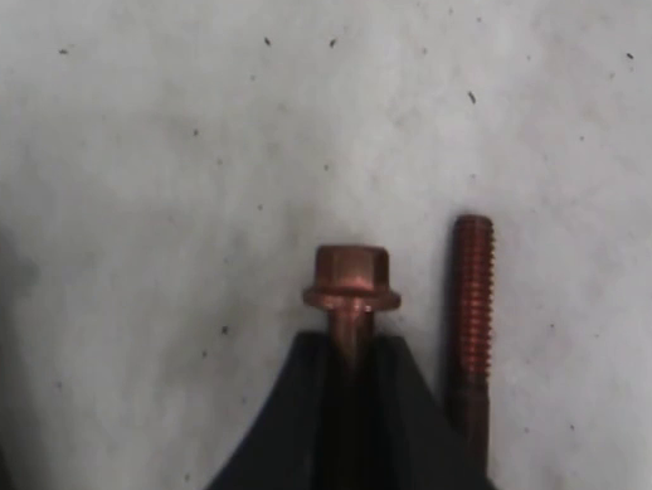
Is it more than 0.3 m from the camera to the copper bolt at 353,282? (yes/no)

no

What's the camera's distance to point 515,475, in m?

0.132

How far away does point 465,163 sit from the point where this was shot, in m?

0.128

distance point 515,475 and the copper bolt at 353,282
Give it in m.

0.056

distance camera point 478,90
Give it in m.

0.128

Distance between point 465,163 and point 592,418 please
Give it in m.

0.061

